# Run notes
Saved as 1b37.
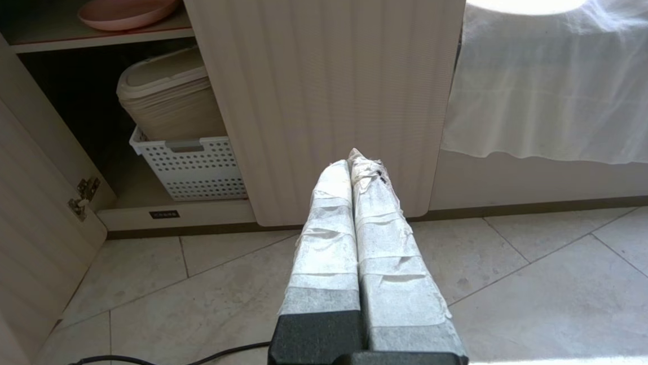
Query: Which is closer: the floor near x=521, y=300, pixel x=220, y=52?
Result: Should be pixel x=220, y=52.
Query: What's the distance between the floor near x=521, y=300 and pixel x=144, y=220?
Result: Just about 879 millimetres.
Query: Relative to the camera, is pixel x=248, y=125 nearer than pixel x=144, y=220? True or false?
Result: True
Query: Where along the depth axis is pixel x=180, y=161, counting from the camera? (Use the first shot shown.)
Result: Close to 824 millimetres.
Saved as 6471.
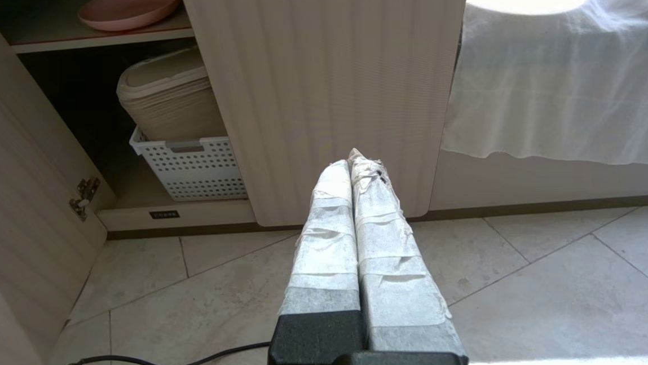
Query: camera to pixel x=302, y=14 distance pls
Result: Roughly 535 millimetres from the viewpoint.
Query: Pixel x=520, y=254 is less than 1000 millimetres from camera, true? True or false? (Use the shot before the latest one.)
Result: True
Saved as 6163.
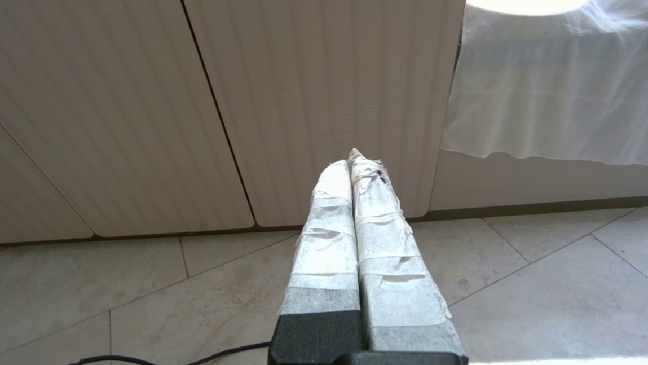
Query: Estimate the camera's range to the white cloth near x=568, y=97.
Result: Maybe 644 millimetres.
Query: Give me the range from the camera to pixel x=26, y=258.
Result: Approximately 922 millimetres.
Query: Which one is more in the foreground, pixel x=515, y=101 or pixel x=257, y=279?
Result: Pixel x=515, y=101, I think.
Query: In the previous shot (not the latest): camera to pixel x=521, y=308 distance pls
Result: About 719 millimetres from the camera.
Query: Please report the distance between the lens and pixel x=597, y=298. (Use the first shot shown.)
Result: It's 723 millimetres away.
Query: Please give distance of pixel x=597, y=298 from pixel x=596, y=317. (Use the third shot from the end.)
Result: Straight line: 42 millimetres.
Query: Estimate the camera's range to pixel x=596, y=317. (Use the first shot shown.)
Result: That's 698 millimetres.
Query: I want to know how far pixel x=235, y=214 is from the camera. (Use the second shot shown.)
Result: 883 millimetres, roughly.
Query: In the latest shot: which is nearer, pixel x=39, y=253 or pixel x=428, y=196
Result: Looks like pixel x=428, y=196.
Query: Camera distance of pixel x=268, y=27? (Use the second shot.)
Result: The camera is 548 millimetres from pixel x=268, y=27.
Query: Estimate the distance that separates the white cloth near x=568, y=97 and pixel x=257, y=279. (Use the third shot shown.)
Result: I'd say 726 millimetres.
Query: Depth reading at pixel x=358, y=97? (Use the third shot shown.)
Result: It's about 634 millimetres away.
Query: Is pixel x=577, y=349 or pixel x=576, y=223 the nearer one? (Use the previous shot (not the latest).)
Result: I'd say pixel x=577, y=349.
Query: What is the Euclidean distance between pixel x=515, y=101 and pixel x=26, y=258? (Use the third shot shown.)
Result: Close to 1202 millimetres.
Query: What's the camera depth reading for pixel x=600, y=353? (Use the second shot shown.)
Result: It's about 650 millimetres away.
